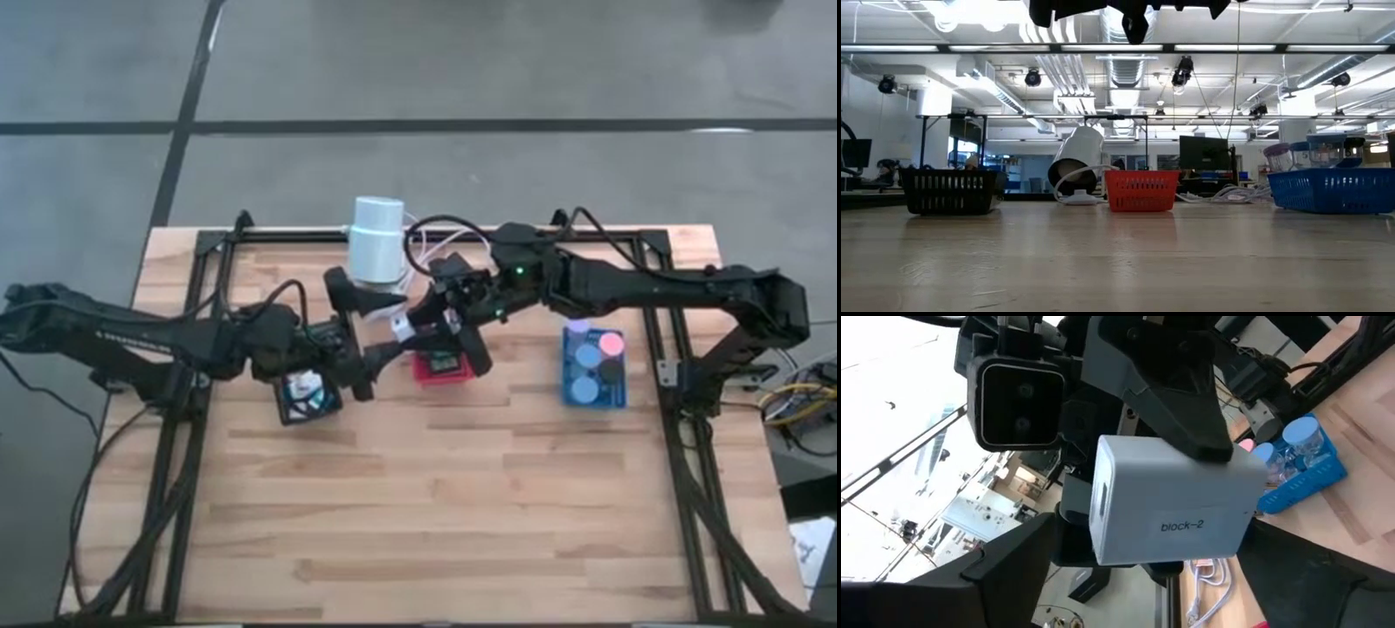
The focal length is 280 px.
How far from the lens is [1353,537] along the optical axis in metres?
0.35

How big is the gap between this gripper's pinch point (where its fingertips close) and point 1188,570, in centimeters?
53.5

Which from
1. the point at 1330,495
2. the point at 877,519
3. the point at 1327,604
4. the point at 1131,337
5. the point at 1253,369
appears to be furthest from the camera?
the point at 877,519

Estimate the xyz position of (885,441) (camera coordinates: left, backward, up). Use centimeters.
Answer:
(290.0, -342.1, 41.3)

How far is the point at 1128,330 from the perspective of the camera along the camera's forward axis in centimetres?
12.3

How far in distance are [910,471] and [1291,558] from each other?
4.73 meters

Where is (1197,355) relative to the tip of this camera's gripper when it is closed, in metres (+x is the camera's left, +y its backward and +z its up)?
(-0.027, -0.027, 0.077)

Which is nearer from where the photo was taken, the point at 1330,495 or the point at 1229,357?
the point at 1330,495

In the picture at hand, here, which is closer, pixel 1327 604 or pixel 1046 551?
pixel 1327 604

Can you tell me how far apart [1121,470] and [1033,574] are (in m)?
0.04

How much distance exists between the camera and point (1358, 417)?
438 mm

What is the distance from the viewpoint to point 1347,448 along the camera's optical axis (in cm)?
42.5

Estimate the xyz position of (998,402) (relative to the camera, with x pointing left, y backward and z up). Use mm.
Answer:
(63, -144, 37)

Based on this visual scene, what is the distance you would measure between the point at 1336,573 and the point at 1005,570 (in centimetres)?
7.8

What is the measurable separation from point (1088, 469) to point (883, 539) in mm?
4617

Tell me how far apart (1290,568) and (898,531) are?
4.75 meters

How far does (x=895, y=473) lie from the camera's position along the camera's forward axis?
3659 millimetres

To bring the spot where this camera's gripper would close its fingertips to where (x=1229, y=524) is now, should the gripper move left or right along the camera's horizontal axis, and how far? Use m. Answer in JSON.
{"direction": "right", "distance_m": 0.027}

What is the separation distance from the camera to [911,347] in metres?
3.34

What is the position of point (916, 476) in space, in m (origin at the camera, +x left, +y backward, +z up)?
(2.835, -3.862, -0.017)

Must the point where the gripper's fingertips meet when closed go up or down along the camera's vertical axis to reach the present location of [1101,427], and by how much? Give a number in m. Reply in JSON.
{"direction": "up", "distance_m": 0.044}

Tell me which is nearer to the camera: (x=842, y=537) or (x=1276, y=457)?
(x=1276, y=457)

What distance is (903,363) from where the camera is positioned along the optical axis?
333.1 centimetres

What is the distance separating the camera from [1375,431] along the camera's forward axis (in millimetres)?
403

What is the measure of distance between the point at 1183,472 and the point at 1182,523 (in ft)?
0.06

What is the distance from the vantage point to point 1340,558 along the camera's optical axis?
0.07m

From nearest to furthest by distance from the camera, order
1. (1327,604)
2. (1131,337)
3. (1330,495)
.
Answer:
(1327,604) < (1131,337) < (1330,495)
